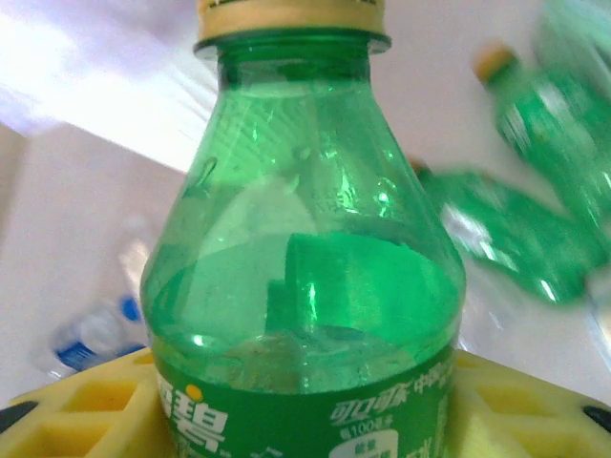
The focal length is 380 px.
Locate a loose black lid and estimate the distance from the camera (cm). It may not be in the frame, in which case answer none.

none

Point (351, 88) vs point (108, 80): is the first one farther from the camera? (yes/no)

no

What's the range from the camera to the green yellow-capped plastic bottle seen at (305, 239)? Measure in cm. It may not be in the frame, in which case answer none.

5.8 cm

